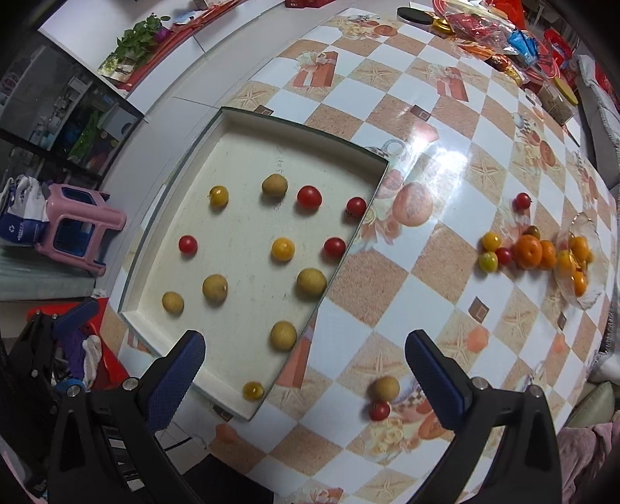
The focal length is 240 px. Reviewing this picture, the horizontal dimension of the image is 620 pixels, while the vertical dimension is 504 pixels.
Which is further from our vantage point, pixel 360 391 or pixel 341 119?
pixel 341 119

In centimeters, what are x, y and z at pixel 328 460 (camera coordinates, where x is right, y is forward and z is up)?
(2.8, 20.9, -22.9)

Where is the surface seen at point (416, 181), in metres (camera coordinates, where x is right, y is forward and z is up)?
(0.121, 0.226, 0.090)

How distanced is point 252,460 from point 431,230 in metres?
0.34

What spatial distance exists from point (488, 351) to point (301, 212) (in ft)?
0.85

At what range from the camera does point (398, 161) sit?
231 mm

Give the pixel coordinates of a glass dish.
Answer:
(582, 255)

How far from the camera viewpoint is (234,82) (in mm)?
949

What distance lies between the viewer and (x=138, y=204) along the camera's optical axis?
962mm

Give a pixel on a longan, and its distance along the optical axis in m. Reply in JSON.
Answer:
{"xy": [384, 387], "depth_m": 0.192}

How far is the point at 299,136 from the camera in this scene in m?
0.23

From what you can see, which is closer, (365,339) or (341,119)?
(365,339)

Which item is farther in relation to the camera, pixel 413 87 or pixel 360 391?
pixel 413 87

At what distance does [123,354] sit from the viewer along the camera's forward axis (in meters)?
0.26

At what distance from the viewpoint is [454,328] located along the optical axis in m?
0.20

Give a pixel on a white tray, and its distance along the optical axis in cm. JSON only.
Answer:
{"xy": [232, 116], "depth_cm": 24.3}

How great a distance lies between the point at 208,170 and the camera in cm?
25.9

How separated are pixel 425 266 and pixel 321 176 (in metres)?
0.14

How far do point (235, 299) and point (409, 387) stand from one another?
20.4 cm

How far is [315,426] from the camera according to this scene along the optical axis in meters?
0.22

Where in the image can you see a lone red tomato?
(522, 200)
